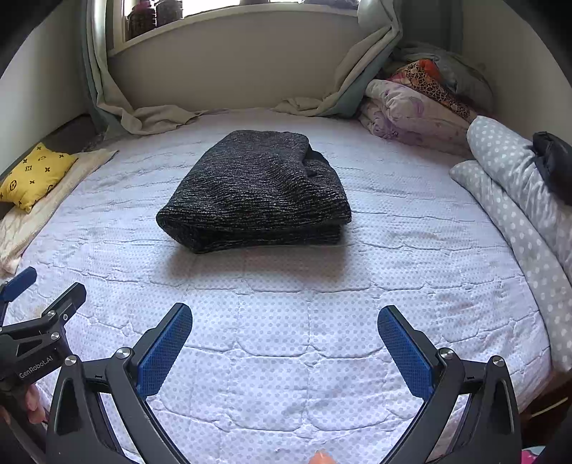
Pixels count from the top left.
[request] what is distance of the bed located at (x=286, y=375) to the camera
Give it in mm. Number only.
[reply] 171
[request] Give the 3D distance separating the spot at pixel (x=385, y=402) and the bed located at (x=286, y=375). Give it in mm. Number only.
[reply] 96
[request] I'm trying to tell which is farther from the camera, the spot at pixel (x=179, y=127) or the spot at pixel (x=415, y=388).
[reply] spot at pixel (x=179, y=127)
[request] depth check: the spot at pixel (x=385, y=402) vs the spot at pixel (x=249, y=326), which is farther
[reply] spot at pixel (x=249, y=326)
